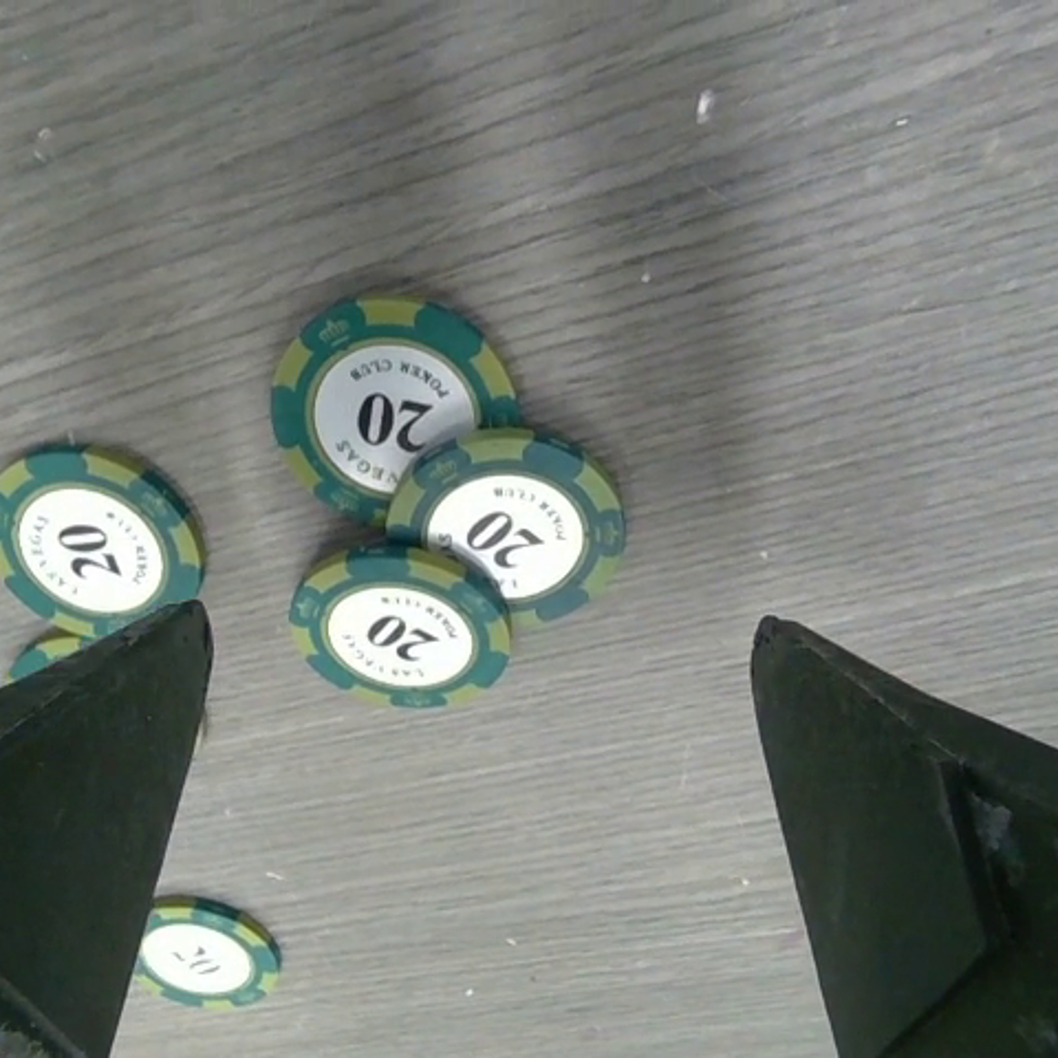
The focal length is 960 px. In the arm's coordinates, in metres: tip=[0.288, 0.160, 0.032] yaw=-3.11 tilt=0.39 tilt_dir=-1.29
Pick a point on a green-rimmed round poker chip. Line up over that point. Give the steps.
Green-rimmed round poker chip: at (87, 519)
Spot straight below the gripper: (485, 581)
Offset right in the picture: about -0.070 m
Offset up in the picture: about 0.007 m
Picture right, in the arm's axes = (cos(yaw), sin(yaw)) = (cos(-3.11), sin(-3.11)) = (-1.000, -0.032)
Picture up, in the arm's axes = (-sin(yaw), cos(yaw)) = (0.032, -1.000)
Move = offset right * picture right + offset up * picture up = -0.070 * (-1.000, -0.032) + 0.007 * (0.032, -1.000) = (0.070, -0.005) m
New position = tip + move = (0.288, 0.160) + (0.070, -0.005) = (0.358, 0.155) m
Length of the move = sqrt(0.070^2 + (-0.005)^2) = 0.070 m
Lined up before moving (within 0.02 m)? 0.070 >= 0.02, so no
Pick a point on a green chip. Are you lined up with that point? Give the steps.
Green chip: at (400, 616)
Spot straight below the gripper: (485, 581)
Offset right in the picture: about -0.015 m
Offset up in the picture: about -0.009 m
Picture right, in the arm's axes = (cos(yaw), sin(yaw)) = (cos(-3.11), sin(-3.11)) = (-1.000, -0.032)
Picture up, in the arm's axes = (-sin(yaw), cos(yaw)) = (0.032, -1.000)
Move = offset right * picture right + offset up * picture up = -0.015 * (-1.000, -0.032) + (-0.009) * (0.032, -1.000) = (0.015, 0.009) m
New position = tip + move = (0.288, 0.160) + (0.015, 0.009) = (0.303, 0.169) m
Length of the move = sqrt(0.015^2 + 0.009^2) = 0.017 m
Lined up (within 0.02 m)? 0.017 < 0.02, so yes
